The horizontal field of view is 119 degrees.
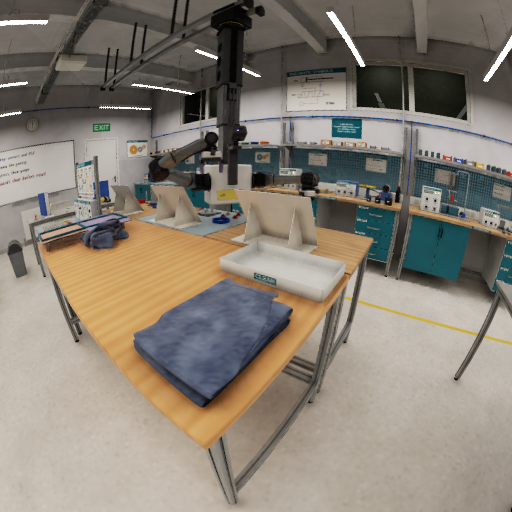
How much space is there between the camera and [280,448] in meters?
0.929

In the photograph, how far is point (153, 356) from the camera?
44.2cm

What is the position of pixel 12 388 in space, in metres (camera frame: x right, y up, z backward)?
(-1.663, -0.905, -0.900)

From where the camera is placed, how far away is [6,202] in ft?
9.821

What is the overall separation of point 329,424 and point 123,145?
6.460m

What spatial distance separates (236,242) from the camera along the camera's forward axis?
1267mm

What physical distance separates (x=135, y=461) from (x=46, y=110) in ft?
19.636

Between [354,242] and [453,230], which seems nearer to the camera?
[354,242]

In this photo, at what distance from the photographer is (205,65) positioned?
3898 millimetres

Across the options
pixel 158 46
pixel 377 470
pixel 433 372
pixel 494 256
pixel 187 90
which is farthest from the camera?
pixel 187 90

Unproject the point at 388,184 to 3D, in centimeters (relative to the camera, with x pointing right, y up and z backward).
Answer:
(183.5, 99.0, -297.0)

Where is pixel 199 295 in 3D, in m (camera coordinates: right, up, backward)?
(-0.160, -0.112, -0.680)

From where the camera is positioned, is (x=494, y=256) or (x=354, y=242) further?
(x=494, y=256)

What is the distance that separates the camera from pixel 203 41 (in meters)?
2.631

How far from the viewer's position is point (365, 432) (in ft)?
3.165

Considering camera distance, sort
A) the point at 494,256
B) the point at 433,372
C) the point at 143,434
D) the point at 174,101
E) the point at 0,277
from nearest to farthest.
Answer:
the point at 143,434, the point at 433,372, the point at 494,256, the point at 0,277, the point at 174,101

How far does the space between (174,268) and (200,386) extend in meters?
0.643

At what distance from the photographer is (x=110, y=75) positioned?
3.529 m

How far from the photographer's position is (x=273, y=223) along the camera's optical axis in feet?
4.194

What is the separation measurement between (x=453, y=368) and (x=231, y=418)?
5.960 feet

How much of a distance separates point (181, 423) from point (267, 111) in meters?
4.305

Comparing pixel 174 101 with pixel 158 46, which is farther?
pixel 174 101

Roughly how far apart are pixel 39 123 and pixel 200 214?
4.833m
